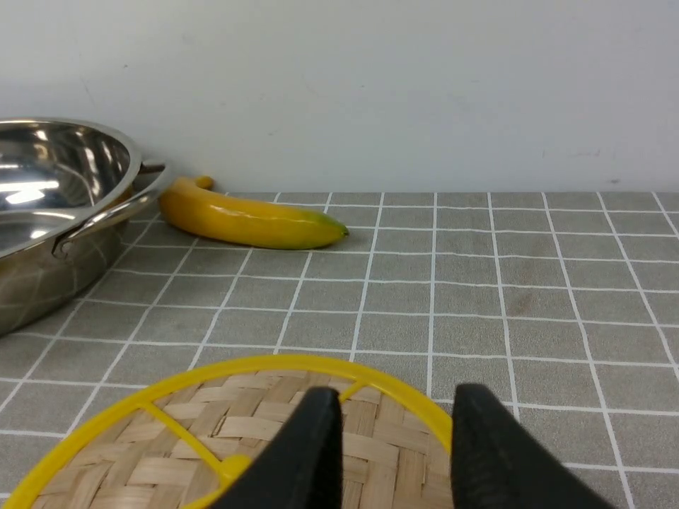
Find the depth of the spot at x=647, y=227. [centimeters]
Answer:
49.2
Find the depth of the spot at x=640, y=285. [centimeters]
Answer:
42.6
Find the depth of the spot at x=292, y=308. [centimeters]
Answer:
42.9
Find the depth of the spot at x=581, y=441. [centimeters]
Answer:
31.4
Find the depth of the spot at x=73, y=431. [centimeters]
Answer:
34.6
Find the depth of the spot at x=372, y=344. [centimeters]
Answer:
39.2
